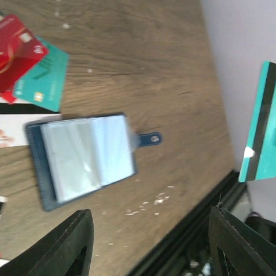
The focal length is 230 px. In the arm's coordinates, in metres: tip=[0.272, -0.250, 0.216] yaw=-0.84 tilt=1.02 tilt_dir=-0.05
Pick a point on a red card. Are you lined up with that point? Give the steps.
Red card: at (4, 54)
Where the gripper would land if it went straight down: (0, 203)
Offset right in the picture ≈ -0.017 m
Offset up in the picture ≈ 0.159 m
Picture right, in the arm's axes = (cos(yaw), sin(yaw)) = (cos(-0.84), sin(-0.84)) = (0.667, -0.745)
Picture up, in the arm's axes = (-sin(yaw), cos(yaw)) = (0.745, 0.667)
Move = offset right * picture right + offset up * picture up = -0.017 * (0.667, -0.745) + 0.159 * (0.745, 0.667) = (0.107, 0.119) m
Target = tip + move = (0.272, -0.250) + (0.107, 0.119) = (0.379, -0.131) m
Distance to move = sqrt(0.107^2 + 0.119^2) = 0.160 m
Lined up (within 0.02 m)? 0.160 >= 0.02, so no
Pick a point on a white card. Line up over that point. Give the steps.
White card: at (4, 123)
Where the gripper would land if it went straight down: (0, 203)
Offset right in the picture ≈ -0.007 m
Offset up in the picture ≈ 0.084 m
Picture right, in the arm's axes = (cos(yaw), sin(yaw)) = (cos(-0.84), sin(-0.84)) = (0.667, -0.745)
Picture up, in the arm's axes = (-sin(yaw), cos(yaw)) = (0.745, 0.667)
Move = offset right * picture right + offset up * picture up = -0.007 * (0.667, -0.745) + 0.084 * (0.745, 0.667) = (0.058, 0.061) m
Target = tip + move = (0.272, -0.250) + (0.058, 0.061) = (0.330, -0.189) m
Distance to move = sqrt(0.058^2 + 0.061^2) = 0.084 m
Lined up before the move (within 0.02 m)? 0.084 >= 0.02, so no
